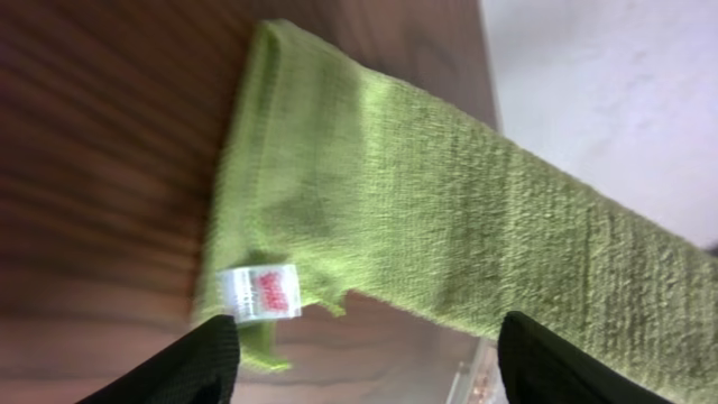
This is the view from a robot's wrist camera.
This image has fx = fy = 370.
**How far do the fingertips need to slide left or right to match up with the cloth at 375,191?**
0.7 centimeters to the right.

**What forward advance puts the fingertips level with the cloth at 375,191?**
7.1 centimeters.

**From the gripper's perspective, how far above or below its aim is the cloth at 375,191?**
0.8 centimeters up.

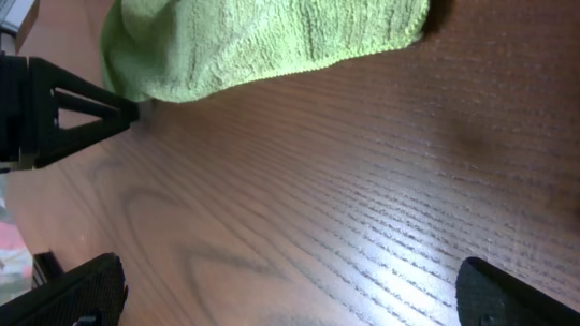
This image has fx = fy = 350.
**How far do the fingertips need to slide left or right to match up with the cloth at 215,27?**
4.9 centimeters to the left.

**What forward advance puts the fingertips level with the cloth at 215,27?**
17.3 centimeters.

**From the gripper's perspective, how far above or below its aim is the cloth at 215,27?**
5.3 centimeters up.

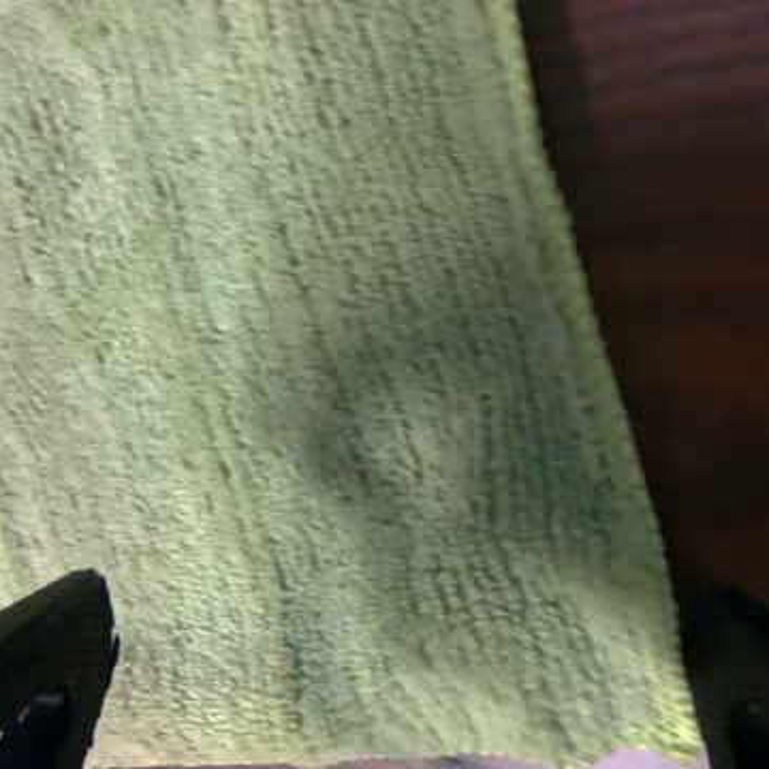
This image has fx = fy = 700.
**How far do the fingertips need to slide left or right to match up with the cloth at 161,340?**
4.5 centimeters to the left.

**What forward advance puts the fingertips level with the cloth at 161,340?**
4.9 centimeters.

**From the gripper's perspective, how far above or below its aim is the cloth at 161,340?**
2.4 centimeters up.

